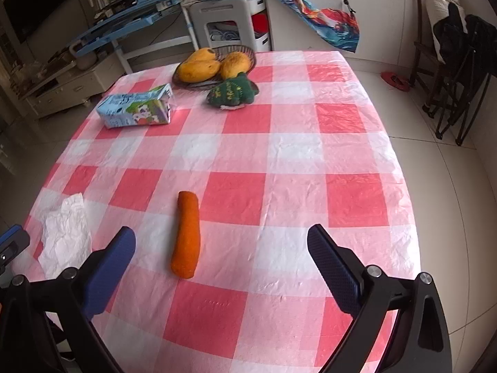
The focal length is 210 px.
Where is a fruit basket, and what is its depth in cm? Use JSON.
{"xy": [221, 51], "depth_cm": 35.5}
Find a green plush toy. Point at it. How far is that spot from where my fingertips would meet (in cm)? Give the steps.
Where the fingertips would meet: at (222, 227), depth ≈ 12.9 cm
Green plush toy: at (238, 90), depth ≈ 25.7 cm
Ahead = object depth - fingertip depth = 25.7 - 12.9 = 12.8 cm
Right of the fingertips ≈ 2.2 cm
Down from the fingertips ≈ -13.6 cm
Straight-line distance = √(ahead² + right² + down²) = √(12.8² + 2.2² + (-13.6)²) = 18.8 cm
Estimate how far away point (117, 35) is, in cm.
80.0
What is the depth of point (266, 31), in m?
0.961
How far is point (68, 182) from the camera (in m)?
0.264
